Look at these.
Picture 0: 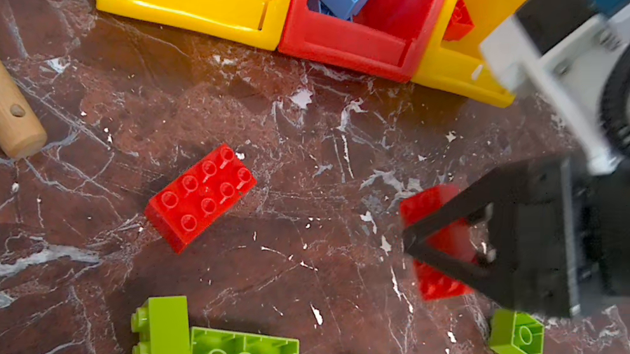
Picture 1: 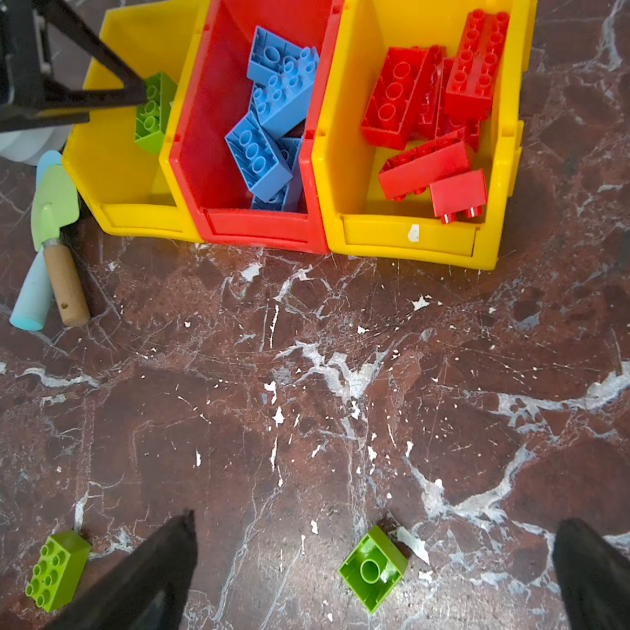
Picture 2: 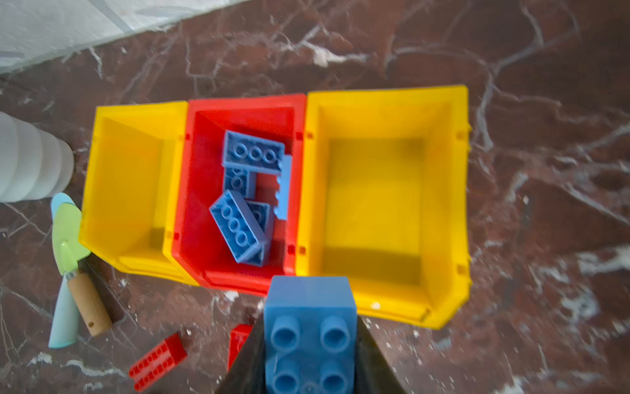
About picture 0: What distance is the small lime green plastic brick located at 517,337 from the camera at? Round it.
Estimated at 13 inches.
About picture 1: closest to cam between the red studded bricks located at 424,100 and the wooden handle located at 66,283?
Going with the red studded bricks.
